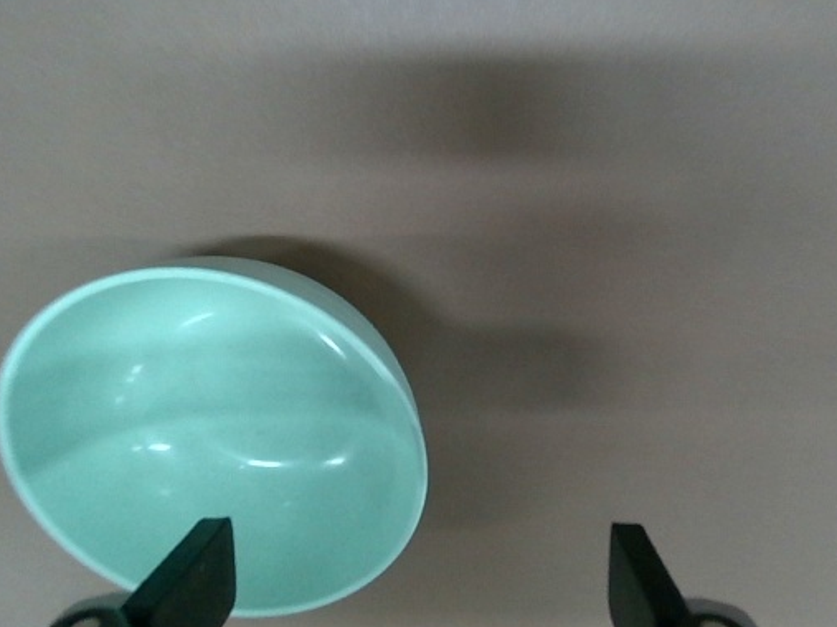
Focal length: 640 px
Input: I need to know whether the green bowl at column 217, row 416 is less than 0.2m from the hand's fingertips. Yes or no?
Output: yes
